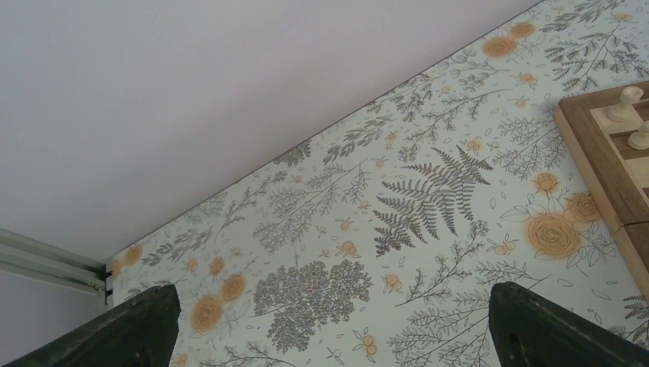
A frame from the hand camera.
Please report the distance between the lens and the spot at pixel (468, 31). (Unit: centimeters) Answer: In camera coordinates, the spot at pixel (468, 31) has a depth of 45.9 centimeters.
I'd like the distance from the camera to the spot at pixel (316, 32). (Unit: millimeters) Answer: Along the camera's viewing axis, the spot at pixel (316, 32) is 373 millimeters out.
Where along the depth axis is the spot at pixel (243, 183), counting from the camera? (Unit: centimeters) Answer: From the lens, the spot at pixel (243, 183) is about 45.5 centimeters away.
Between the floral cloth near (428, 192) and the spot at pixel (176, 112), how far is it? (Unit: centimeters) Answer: Straight-line distance, the spot at pixel (176, 112) to the floral cloth near (428, 192): 29.6 centimeters.
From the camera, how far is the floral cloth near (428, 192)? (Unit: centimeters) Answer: Seen from the camera, the floral cloth near (428, 192) lies at a depth of 36.2 centimeters.
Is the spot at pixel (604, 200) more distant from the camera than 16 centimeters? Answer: yes
